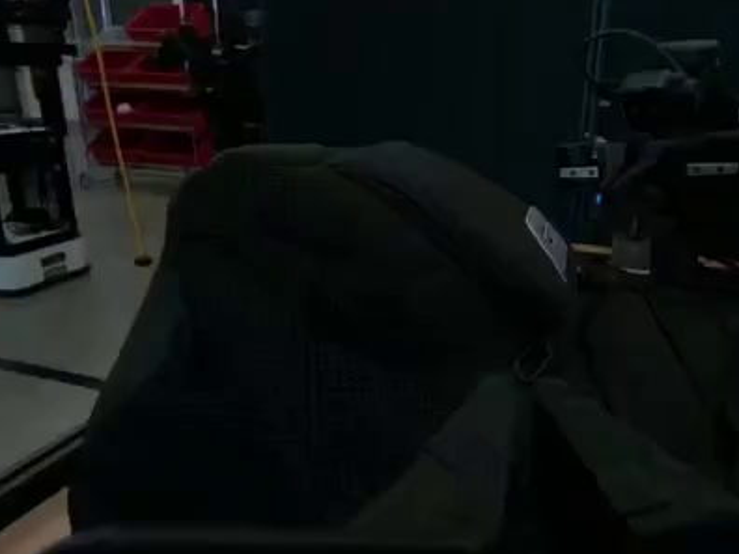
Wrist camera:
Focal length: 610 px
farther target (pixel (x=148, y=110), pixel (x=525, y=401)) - Pixel (x=148, y=110)
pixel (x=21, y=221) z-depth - 3.40m
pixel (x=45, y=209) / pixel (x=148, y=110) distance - 1.66m
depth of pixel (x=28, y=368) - 2.52m
